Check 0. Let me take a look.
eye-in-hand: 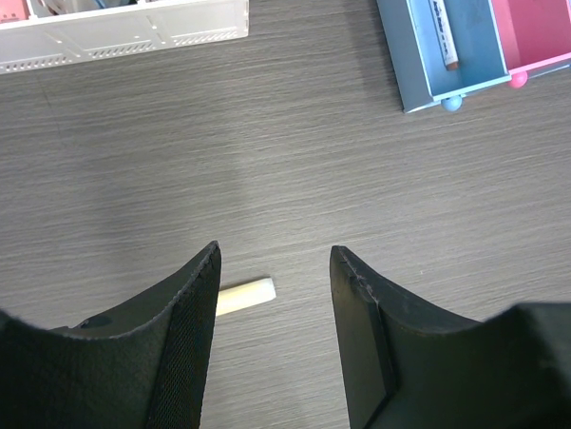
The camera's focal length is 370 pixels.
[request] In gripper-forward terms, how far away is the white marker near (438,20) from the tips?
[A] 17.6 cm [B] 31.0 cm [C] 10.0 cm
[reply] B
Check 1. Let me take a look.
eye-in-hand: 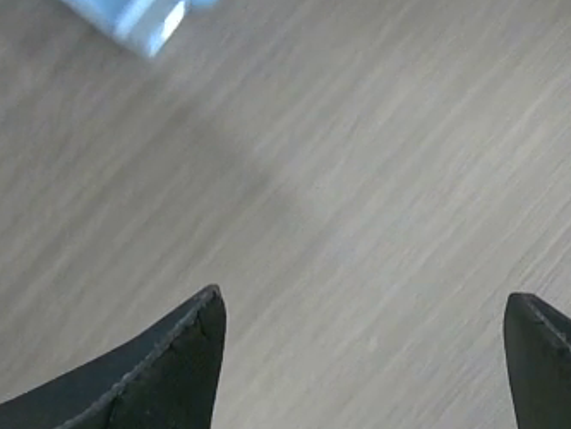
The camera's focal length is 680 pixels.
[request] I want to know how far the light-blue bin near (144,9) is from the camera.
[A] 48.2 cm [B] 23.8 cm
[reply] B
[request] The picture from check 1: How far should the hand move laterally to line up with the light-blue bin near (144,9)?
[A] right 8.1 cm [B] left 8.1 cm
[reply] B
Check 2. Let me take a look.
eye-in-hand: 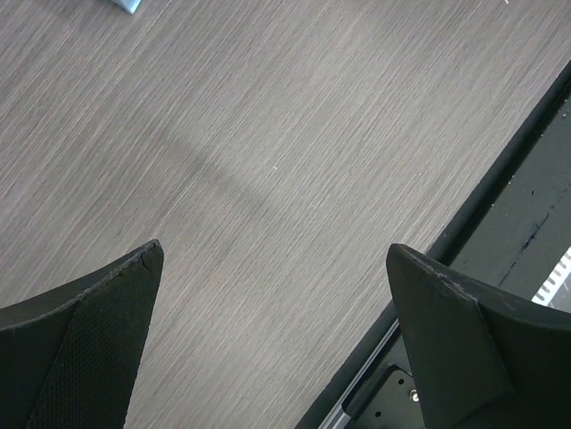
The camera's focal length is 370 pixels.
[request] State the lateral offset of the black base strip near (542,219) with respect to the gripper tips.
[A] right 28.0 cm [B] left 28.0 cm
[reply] A
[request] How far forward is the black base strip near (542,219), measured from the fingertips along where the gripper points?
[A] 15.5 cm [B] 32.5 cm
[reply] A
